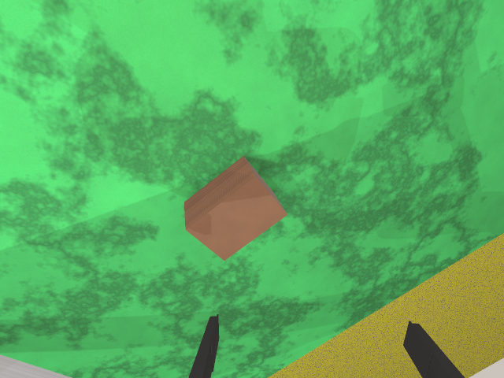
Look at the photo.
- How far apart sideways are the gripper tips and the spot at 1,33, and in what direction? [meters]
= left: 0.168
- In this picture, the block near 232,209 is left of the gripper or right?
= left
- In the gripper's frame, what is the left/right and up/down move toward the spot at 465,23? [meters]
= right: 0.134 / up: 0.166
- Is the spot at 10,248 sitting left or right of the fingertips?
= left
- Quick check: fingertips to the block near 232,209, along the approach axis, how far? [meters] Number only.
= 0.075
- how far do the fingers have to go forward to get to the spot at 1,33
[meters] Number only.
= 0.056
